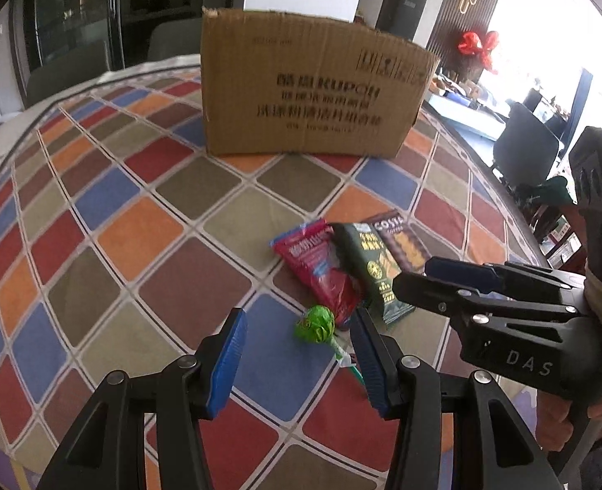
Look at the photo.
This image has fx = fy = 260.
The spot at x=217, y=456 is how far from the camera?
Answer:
Close to 10.9 centimetres.
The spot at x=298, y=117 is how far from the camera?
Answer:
Close to 22.4 centimetres.
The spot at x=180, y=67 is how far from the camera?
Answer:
Close to 42.1 centimetres.
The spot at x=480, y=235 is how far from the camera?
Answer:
Close to 25.5 centimetres.
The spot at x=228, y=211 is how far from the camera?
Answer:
Close to 21.1 centimetres.
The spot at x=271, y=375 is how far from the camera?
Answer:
Close to 14.6 centimetres.
